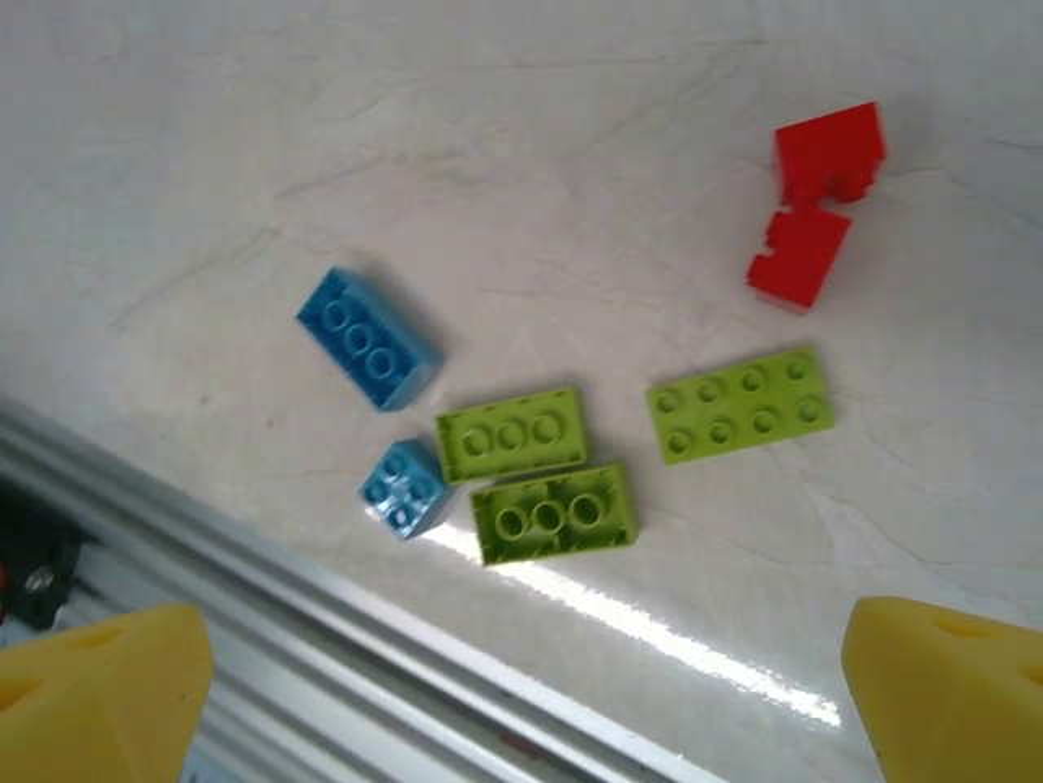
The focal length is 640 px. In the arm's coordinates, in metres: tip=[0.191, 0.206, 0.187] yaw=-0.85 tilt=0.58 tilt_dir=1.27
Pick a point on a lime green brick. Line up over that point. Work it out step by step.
Lime green brick: pixel (766, 400)
Going straight down, the gripper lands at: (661, 489)
Gap right in the picture ≈ 0.040 m
Gap up in the picture ≈ 0.037 m
Picture right, in the arm's axes = (cos(yaw), sin(yaw)) = (cos(-0.85), sin(-0.85)) = (0.660, -0.751)
Picture up, in the arm's axes = (-sin(yaw), cos(yaw)) = (0.751, 0.660)
Move = gap right × picture right + gap up × picture up = 0.040 × (0.660, -0.751) + 0.037 × (0.751, 0.660) = (0.054, -0.006) m
Goal = tip + move = (0.191, 0.206) + (0.054, -0.006) = (0.245, 0.200) m
Distance to move = √(0.054² + (-0.006)²) = 0.054 m
Lined up to begin with (within 0.02 m)? 0.054 ≥ 0.02, so no
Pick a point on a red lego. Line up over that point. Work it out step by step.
Red lego: pixel (831, 155)
Going straight down, the gripper lands at: (661, 489)
Gap right in the picture ≈ 0.061 m
Gap up in the picture ≈ 0.117 m
Picture right, in the arm's axes = (cos(yaw), sin(yaw)) = (cos(-0.85), sin(-0.85)) = (0.660, -0.751)
Picture up, in the arm's axes = (-sin(yaw), cos(yaw)) = (0.751, 0.660)
Move = gap right × picture right + gap up × picture up = 0.061 × (0.660, -0.751) + 0.117 × (0.751, 0.660) = (0.128, 0.031) m
Goal = tip + move = (0.191, 0.206) + (0.128, 0.031) = (0.319, 0.237) m
Distance to move = √(0.128² + 0.031²) = 0.132 m
Lined up to begin with (within 0.02 m)? 0.132 ≥ 0.02, so no
